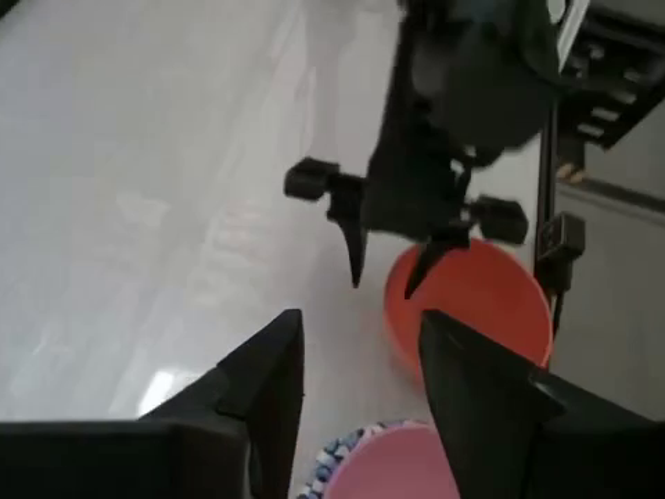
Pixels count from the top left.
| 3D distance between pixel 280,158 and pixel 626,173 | 172 cm |
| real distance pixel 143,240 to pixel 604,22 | 74 cm |
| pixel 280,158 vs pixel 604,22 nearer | Pixel 280,158 |
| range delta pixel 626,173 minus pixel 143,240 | 131 cm |
